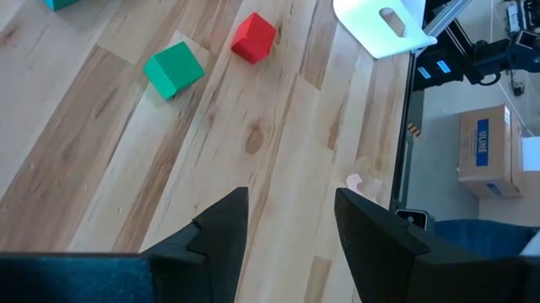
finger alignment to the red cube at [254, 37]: 27 mm left and 71 mm up
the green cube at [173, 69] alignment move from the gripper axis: 85 mm left and 45 mm up
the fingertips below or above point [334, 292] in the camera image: above
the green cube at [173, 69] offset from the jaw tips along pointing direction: 120 mm
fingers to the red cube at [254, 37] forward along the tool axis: 182 mm
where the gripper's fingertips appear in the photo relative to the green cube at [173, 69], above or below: below
